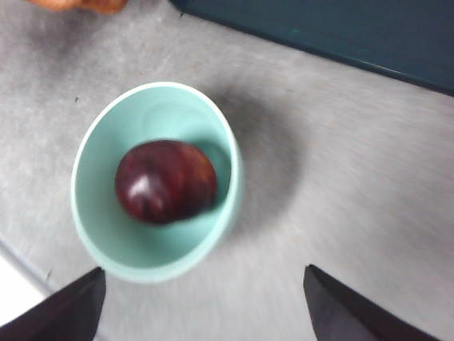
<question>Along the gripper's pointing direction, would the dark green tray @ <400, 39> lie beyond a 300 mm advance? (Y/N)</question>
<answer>N</answer>
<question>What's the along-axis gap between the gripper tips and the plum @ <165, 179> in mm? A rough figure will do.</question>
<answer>94 mm</answer>
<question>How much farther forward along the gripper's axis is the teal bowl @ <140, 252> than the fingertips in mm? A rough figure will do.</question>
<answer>109 mm</answer>
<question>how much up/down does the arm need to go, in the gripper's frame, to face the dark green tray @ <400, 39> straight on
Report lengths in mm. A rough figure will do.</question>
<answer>Up 78 mm</answer>
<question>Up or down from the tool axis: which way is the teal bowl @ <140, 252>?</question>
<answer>Down</answer>
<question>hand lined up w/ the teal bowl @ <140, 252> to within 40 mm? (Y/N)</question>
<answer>N</answer>
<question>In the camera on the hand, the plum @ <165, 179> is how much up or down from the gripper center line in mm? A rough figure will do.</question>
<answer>Up 2 mm</answer>
